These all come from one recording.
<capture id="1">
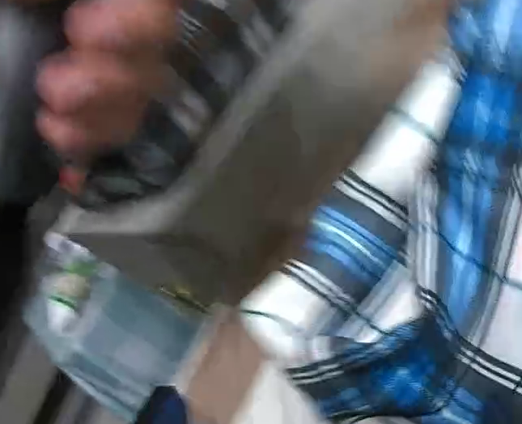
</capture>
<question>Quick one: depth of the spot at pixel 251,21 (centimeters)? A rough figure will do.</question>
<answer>It's 35 centimetres away.</answer>
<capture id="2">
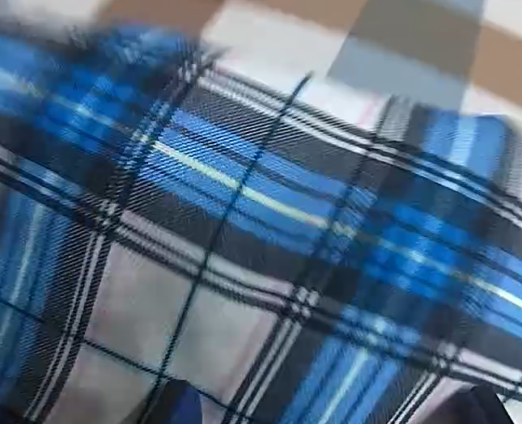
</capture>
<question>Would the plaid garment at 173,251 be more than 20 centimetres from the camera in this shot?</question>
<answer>no</answer>
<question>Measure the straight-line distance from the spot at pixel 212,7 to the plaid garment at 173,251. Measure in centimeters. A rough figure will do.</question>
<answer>Around 13 centimetres, point to point.</answer>
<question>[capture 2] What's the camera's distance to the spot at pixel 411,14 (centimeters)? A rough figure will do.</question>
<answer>Close to 21 centimetres.</answer>
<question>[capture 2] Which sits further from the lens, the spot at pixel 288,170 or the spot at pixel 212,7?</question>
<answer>The spot at pixel 212,7, I'd say.</answer>
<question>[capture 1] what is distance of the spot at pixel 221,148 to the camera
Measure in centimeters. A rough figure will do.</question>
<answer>The depth is 33 centimetres.</answer>
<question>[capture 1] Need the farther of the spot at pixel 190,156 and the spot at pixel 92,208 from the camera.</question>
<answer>Probably the spot at pixel 92,208.</answer>
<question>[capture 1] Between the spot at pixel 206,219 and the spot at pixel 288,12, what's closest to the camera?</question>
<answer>Pretty sure it's the spot at pixel 206,219.</answer>
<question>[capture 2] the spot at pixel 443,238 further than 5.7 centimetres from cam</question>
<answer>yes</answer>
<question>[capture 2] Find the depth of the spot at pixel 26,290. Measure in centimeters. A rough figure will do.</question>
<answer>Maybe 12 centimetres.</answer>
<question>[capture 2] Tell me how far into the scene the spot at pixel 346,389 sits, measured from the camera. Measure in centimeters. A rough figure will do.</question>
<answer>About 11 centimetres from the camera.</answer>
